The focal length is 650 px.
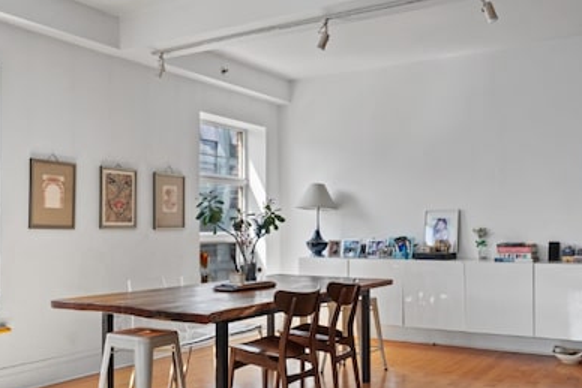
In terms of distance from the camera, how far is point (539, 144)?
247 inches

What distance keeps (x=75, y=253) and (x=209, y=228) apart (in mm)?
1995

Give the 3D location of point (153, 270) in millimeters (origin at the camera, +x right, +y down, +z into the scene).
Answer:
(-1266, 706, 5967)

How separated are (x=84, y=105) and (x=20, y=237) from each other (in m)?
1.23

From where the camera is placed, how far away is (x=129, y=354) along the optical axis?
221 inches

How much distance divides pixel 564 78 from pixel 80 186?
4472 millimetres

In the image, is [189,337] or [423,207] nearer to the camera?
[189,337]

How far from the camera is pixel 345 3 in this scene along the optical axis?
4.48 meters

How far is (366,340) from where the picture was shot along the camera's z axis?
195 inches

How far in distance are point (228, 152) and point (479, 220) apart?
9.30 feet

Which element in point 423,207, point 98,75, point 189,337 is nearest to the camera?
point 189,337

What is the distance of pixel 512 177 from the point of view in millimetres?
6387

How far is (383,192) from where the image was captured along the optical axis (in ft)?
23.4

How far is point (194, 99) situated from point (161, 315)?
361cm

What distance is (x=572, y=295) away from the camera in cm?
562

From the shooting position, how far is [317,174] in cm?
760

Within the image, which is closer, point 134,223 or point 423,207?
point 134,223

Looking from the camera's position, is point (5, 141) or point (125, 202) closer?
point (5, 141)

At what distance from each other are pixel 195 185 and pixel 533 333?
11.3ft

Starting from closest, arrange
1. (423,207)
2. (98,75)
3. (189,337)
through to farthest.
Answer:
(189,337) < (98,75) < (423,207)

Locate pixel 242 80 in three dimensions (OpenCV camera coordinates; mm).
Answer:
(-522, -1210, 7008)

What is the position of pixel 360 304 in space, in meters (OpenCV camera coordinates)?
(0.55, 0.88, 5.16)

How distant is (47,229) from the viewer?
5001mm
